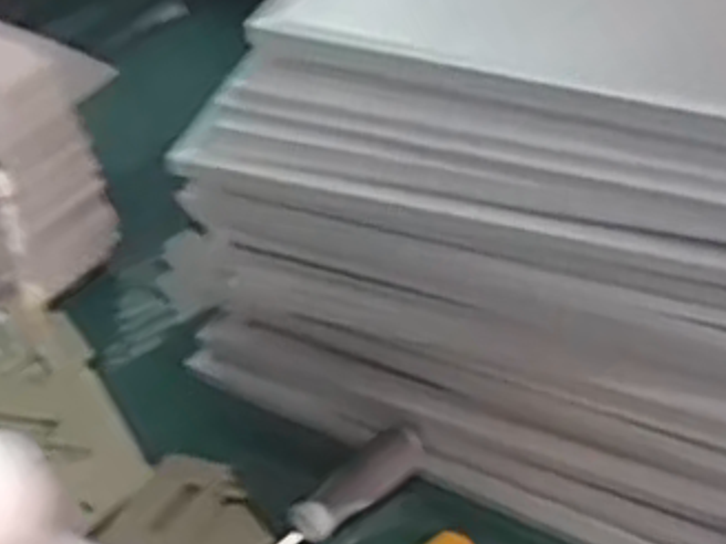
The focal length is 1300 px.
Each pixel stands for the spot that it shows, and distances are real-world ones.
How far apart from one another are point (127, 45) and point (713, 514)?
96.9 cm

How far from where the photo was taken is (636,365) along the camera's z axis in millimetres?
644

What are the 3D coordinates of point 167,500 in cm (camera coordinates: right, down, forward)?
(-10.9, 12.7, 71.6)

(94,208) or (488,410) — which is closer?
(488,410)

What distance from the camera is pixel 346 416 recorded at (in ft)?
2.53

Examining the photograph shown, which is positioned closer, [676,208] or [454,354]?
[676,208]

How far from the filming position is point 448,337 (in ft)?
2.31

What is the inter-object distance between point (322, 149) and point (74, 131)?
1.022 ft

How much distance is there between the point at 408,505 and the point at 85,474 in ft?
0.60

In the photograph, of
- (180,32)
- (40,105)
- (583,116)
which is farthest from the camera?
(180,32)

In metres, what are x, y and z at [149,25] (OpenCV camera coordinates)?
(-0.236, -0.272, 1.445)

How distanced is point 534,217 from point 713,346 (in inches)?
3.98

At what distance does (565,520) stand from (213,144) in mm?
294

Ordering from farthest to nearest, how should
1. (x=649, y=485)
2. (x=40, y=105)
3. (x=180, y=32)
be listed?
(x=180, y=32)
(x=40, y=105)
(x=649, y=485)

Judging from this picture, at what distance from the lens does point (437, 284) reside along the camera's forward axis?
0.68 meters

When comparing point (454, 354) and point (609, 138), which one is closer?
point (609, 138)

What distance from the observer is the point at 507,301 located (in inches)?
25.90

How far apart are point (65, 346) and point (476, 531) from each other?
26.9 centimetres

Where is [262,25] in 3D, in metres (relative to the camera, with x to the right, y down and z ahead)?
(-0.046, -0.112, 0.595)

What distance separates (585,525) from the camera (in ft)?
2.36

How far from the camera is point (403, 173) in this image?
596mm

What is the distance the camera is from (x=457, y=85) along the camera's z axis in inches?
22.42

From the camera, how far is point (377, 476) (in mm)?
733
